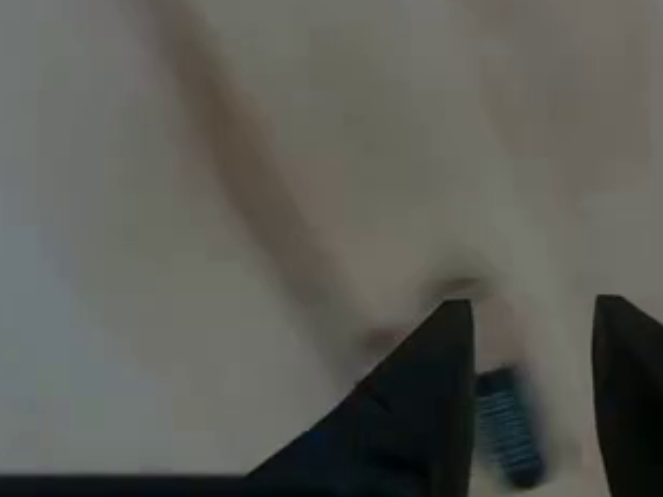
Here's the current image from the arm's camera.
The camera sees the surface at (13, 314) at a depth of 15.0 cm.
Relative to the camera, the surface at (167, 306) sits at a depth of 14.9 cm.
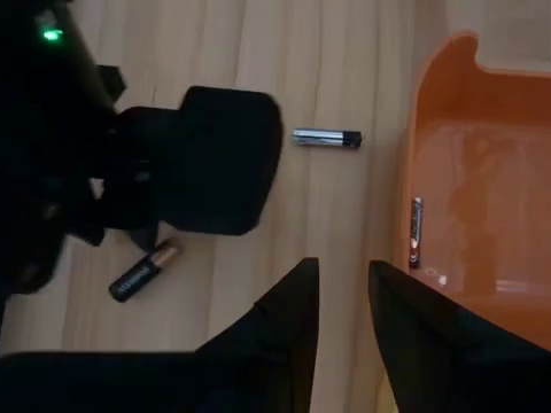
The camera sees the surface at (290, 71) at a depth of 24.4 cm.
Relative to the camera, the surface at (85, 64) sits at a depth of 13.4 cm.
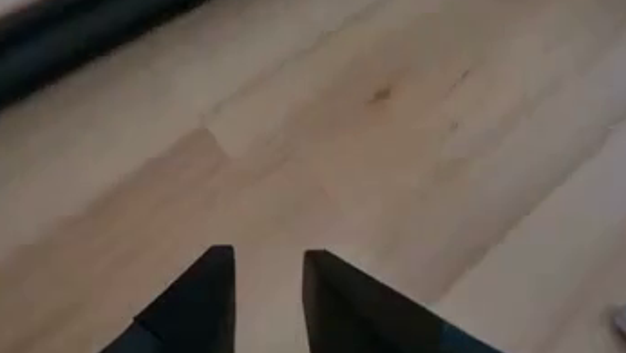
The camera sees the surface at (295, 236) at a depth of 19.0 cm.
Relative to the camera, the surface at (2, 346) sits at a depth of 14.8 cm.
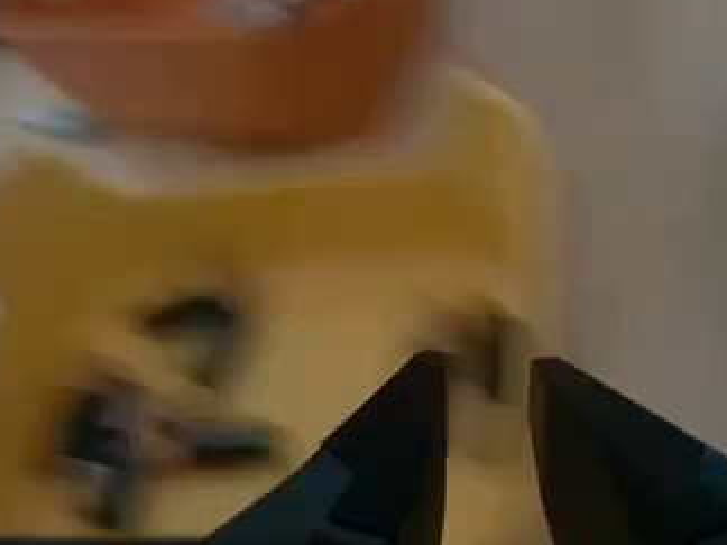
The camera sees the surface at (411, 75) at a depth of 33.0 cm.
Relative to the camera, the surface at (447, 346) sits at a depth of 25.2 cm.
